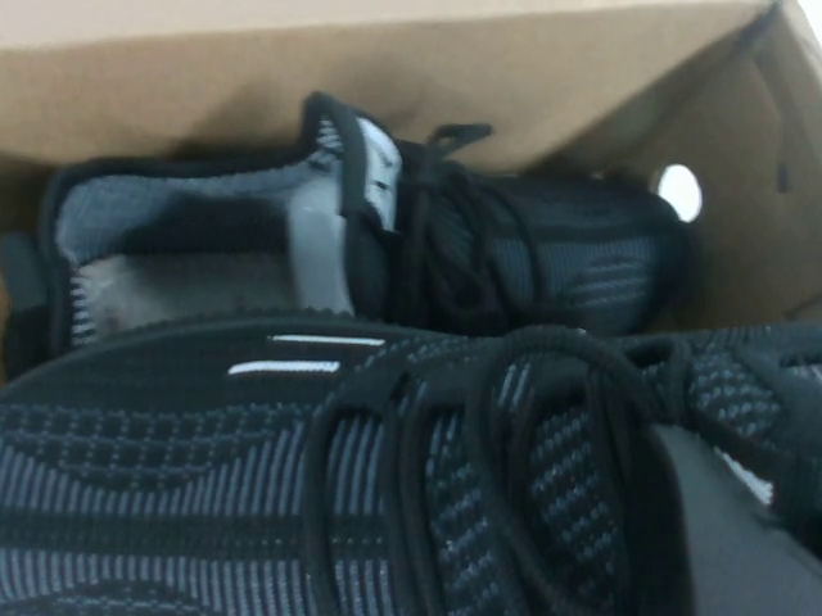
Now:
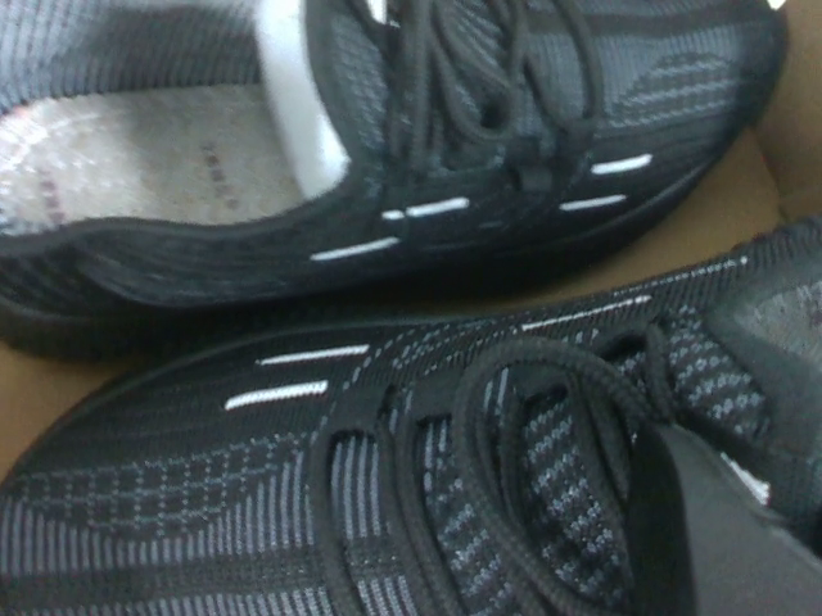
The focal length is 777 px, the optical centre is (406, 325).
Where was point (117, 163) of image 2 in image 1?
[166, 308]
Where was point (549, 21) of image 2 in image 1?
[510, 230]
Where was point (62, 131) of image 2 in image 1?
[126, 280]
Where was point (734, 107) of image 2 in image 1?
[651, 297]
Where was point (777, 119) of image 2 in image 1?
[690, 305]
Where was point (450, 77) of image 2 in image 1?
[434, 270]
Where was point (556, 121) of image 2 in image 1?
[514, 304]
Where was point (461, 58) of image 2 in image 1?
[444, 257]
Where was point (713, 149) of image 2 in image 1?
[635, 327]
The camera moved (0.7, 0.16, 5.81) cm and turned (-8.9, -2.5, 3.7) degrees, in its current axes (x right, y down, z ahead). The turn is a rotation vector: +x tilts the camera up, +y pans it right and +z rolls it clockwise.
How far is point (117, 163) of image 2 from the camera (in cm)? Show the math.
Match in image 1: (166, 308)
Lens distortion: small
Without the rotation = (166, 308) rotated by (8.9, 2.5, -3.7) degrees = (195, 201)
Shift in x = 195 − 117 = 78 px
Pixels from centre = 195 − 406 = -211 px
Depth = (focal length × move right − pixels from centre × move ahead) / shift = (777 × 0.7 − (-211) × 5.81) / 78 = (543.9 − (-1225.91)) / 78 = 1769.81 / 78 = 22.7 cm
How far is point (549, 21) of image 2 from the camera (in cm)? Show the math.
Match in image 1: (510, 230)
Lens distortion: small
Without the rotation = (510, 230) rotated by (8.9, 2.5, -3.7) degrees = (538, 95)
Shift in y = 95 − 21 = 74 px
Pixels from centre = 95 − 325 = -230 px
Depth = (focal length × move down − pixels from centre × move ahead) / shift = (777 × 0.16 − (-230) × 5.81) / 74 = (124.32 − (-1336.3)) / 74 = 1460.62 / 74 = 19.7 cm
